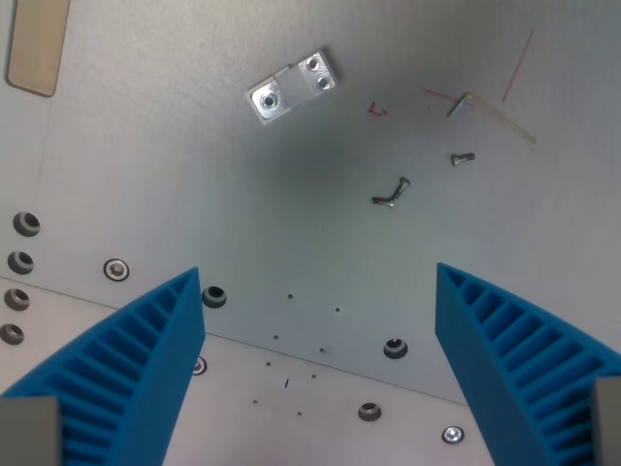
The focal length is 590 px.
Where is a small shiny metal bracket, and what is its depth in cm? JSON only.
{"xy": [291, 85], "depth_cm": 33.7}
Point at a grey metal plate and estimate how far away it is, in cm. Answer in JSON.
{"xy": [194, 175], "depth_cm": 38.5}
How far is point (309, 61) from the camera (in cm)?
32.9
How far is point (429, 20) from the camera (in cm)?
35.0
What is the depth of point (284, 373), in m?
0.444
